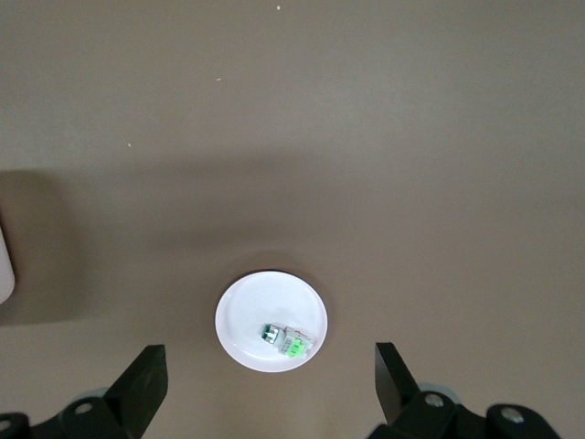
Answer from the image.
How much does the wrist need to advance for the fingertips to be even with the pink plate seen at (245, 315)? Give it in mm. 414 mm
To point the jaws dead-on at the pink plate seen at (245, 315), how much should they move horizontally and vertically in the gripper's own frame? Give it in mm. left 68 mm; down 148 mm
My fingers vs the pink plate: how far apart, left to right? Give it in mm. left 68 mm
